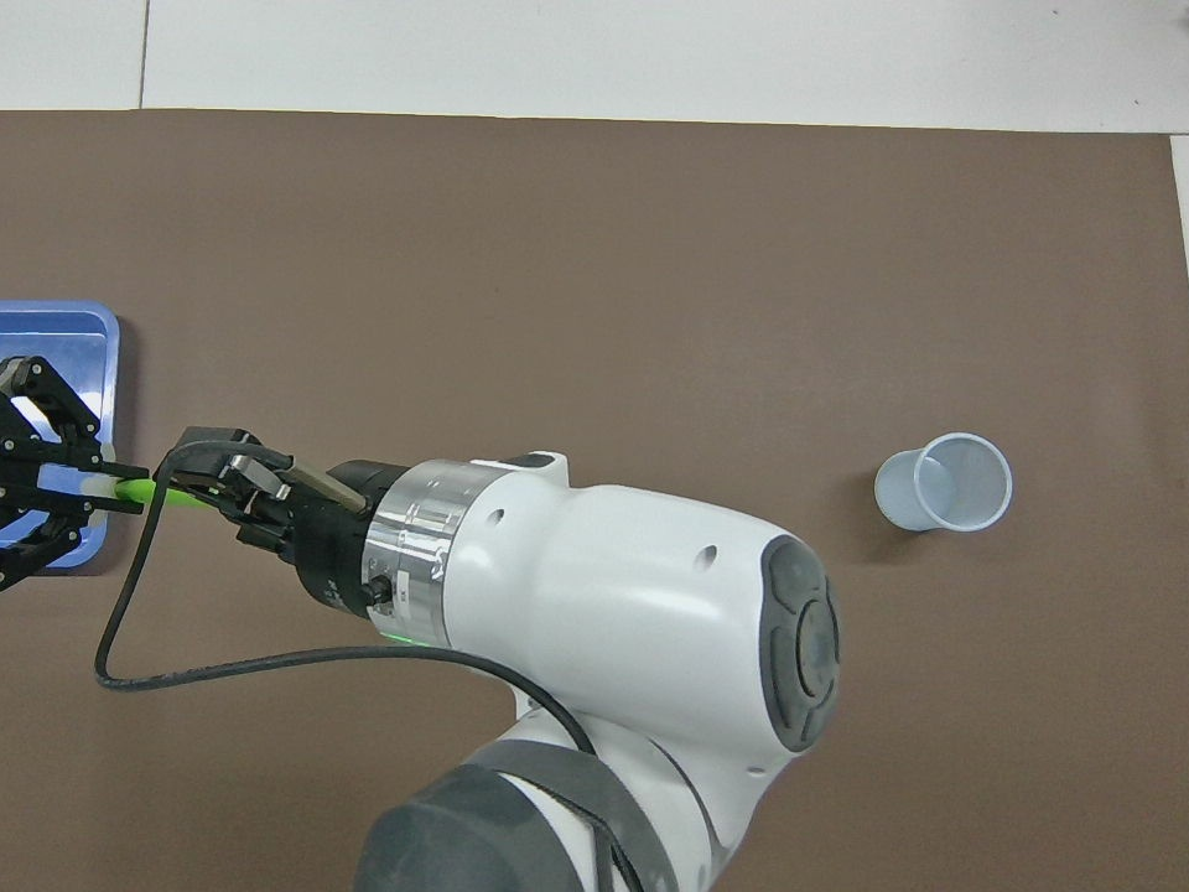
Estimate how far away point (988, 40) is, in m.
0.96
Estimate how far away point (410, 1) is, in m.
0.96
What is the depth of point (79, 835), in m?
0.81
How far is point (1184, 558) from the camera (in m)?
0.87
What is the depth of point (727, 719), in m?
0.27
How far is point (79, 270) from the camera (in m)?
0.90
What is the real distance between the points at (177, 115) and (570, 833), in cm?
89.2
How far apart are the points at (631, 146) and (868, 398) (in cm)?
37.2
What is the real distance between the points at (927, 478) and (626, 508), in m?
0.68
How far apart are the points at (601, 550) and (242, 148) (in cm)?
78.8
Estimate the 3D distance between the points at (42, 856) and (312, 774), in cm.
26.6
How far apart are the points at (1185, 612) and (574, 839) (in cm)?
89.2
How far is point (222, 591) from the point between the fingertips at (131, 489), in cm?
32.2
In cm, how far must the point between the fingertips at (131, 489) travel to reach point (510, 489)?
32.4
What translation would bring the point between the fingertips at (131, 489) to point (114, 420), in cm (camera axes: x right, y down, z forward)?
-15.1, -5.5, 31.1
